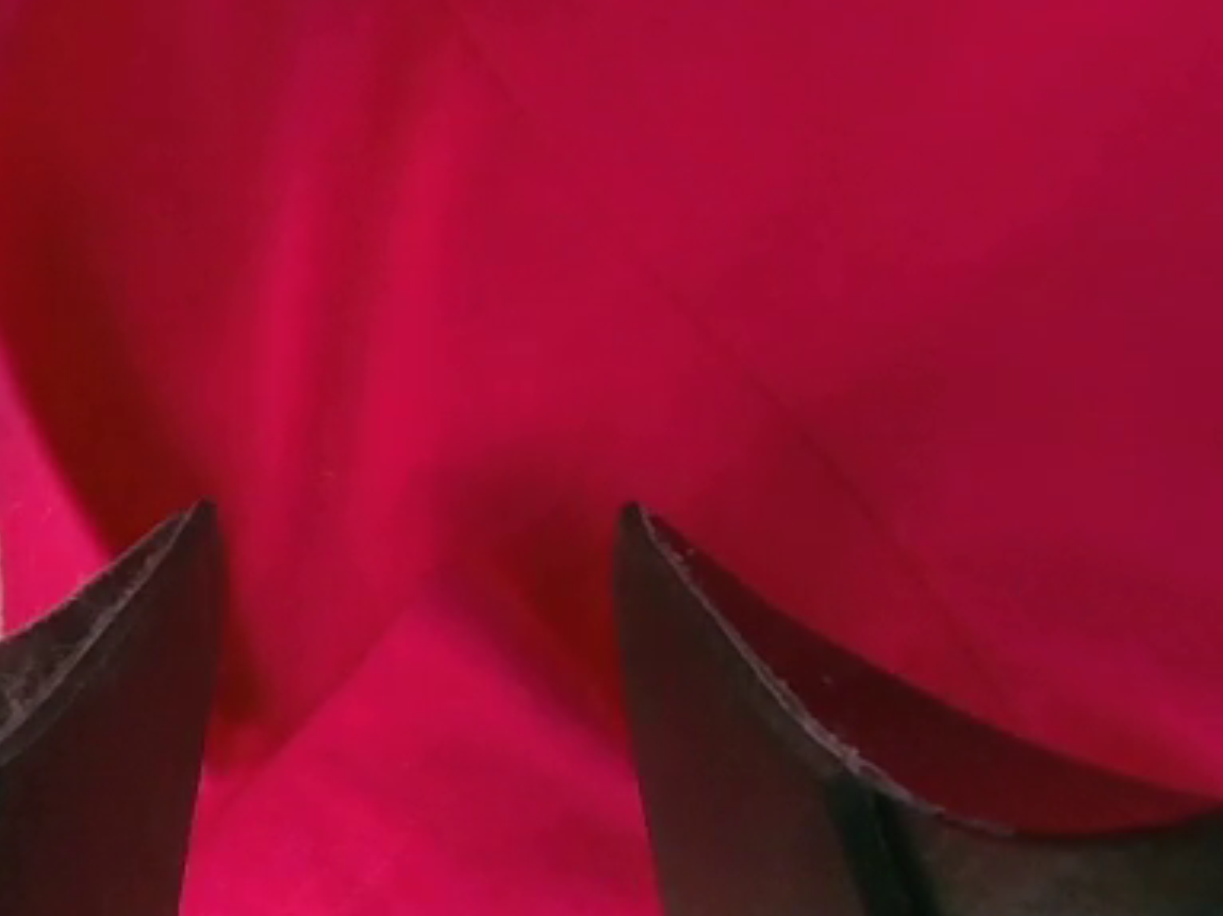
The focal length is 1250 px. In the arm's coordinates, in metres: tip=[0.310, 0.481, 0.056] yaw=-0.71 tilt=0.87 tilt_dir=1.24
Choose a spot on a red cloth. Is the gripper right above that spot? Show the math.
Red cloth: pixel (806, 78)
Spot straight below the gripper: (504, 501)
Gap right in the picture ≈ 0.040 m
Gap up in the picture ≈ 0.056 m
Picture right, in the arm's axes = (cos(yaw), sin(yaw)) = (cos(-0.71), sin(-0.71)) = (0.758, -0.652)
Picture up, in the arm's axes = (-sin(yaw), cos(yaw)) = (0.652, 0.758)
Move = gap right × picture right + gap up × picture up = 0.040 × (0.758, -0.652) + 0.056 × (0.652, 0.758) = (0.067, 0.016) m
New position = tip + move = (0.310, 0.481) + (0.067, 0.016) = (0.377, 0.497) m
Distance to move = √(0.067² + 0.016²) = 0.069 m
Lined up (within 0.02 m)? 0.069 ≥ 0.02, so no
